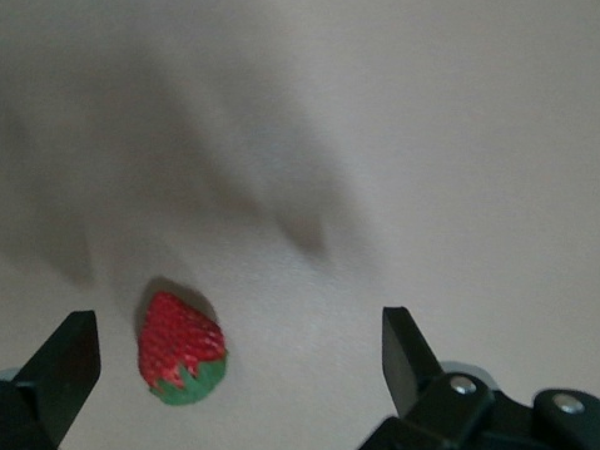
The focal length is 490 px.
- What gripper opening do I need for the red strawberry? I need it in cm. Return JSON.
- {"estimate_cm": 3.2}
